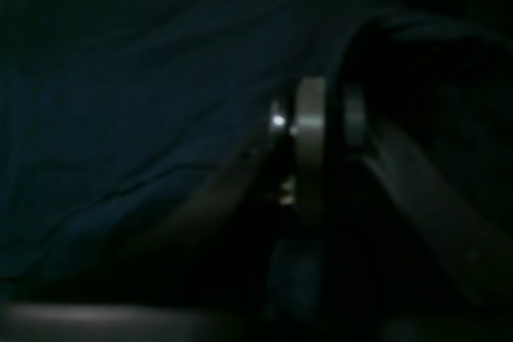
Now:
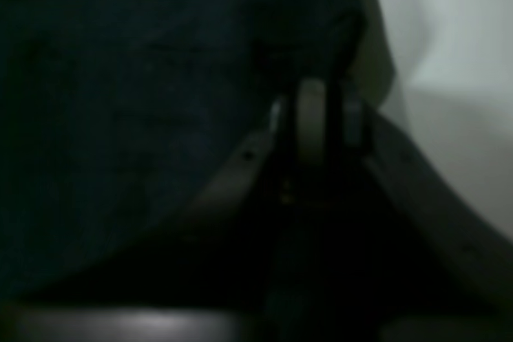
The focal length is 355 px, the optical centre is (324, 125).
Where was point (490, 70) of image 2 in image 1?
out of view
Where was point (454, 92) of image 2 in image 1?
out of view
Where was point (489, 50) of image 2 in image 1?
out of view
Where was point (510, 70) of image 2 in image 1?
out of view
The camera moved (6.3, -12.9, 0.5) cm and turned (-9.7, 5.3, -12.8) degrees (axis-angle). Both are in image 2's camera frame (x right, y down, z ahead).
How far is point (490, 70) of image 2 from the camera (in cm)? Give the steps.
In image 1: out of view, so can't triangulate
Depth by eye ≈ 12.2 cm
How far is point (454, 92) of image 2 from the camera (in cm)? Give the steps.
In image 1: out of view, so can't triangulate
Depth by eye ≈ 12.5 cm
